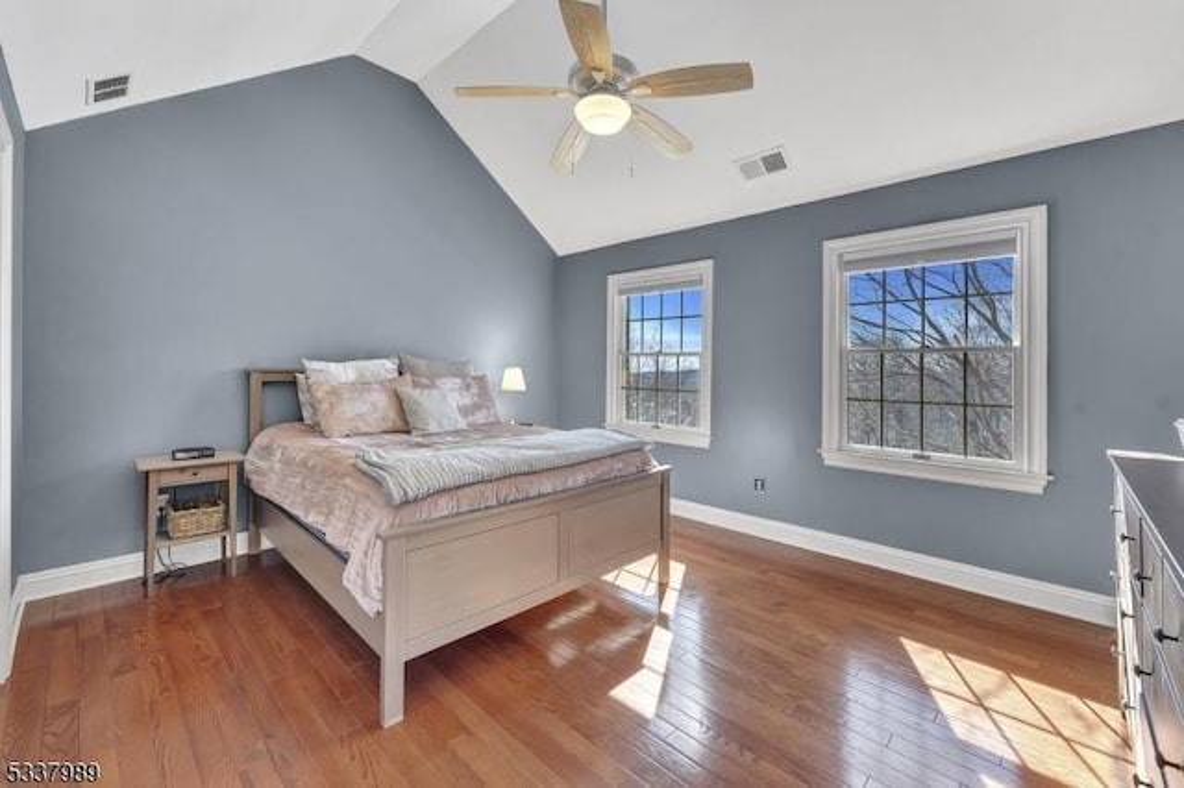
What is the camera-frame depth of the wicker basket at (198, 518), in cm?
306.4
